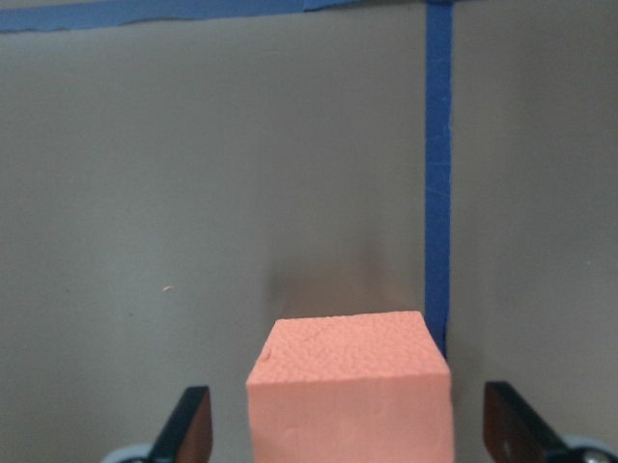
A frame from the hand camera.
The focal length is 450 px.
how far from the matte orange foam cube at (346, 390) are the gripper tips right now 38 mm, roughly.
